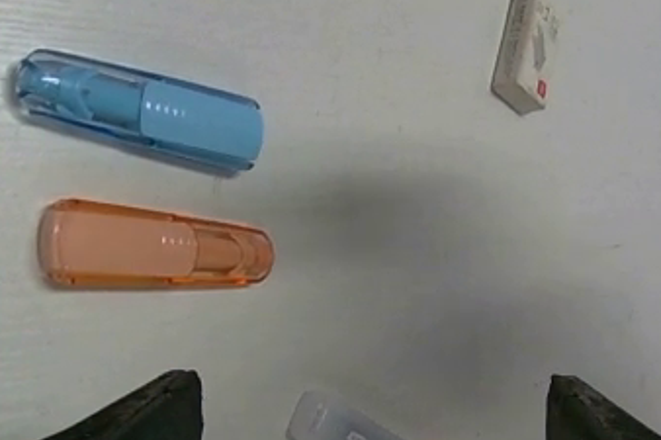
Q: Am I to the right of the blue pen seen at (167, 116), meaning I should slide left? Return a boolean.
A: true
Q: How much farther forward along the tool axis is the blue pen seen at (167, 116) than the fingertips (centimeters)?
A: 12.7 cm
